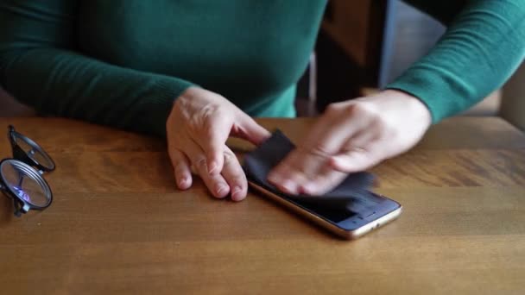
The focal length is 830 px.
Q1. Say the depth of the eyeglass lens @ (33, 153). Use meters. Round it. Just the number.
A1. 0.81

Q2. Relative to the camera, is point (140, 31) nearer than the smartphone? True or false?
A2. False.

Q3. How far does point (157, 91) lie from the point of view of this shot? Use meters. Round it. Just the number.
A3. 0.91

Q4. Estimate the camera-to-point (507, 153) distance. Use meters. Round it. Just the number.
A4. 0.87

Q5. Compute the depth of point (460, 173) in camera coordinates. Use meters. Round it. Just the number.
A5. 0.82

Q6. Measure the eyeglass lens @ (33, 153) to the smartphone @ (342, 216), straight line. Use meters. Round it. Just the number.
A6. 0.31

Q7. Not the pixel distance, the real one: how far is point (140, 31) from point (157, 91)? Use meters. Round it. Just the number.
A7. 0.12

